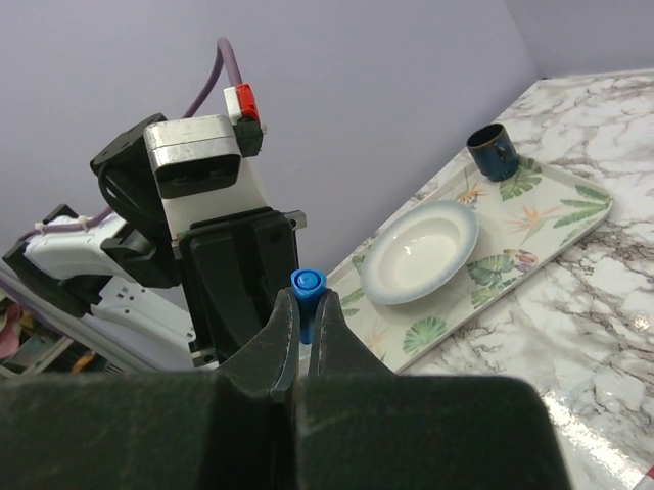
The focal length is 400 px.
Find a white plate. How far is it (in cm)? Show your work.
Pixel: (421, 250)
Endpoints: (372, 299), (465, 206)
Apparent size = √((465 - 372)² + (299 - 206)²) = 132 px
Physical size ≈ 20.4 cm
Depth = focal length · physical size / apparent size = 400 · 20.4 / 132 = 61.8 cm
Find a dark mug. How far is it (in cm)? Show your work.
Pixel: (492, 148)
Endpoints: (481, 128), (506, 178)
Apparent size = √((506 - 481)² + (178 - 128)²) = 56 px
Physical size ≈ 9.5 cm
Depth = focal length · physical size / apparent size = 400 · 9.5 / 56 = 67.9 cm
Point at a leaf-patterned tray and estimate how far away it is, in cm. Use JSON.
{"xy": [532, 214], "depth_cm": 57.8}
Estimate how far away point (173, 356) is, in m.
0.85
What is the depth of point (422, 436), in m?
0.03
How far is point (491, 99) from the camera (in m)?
0.86
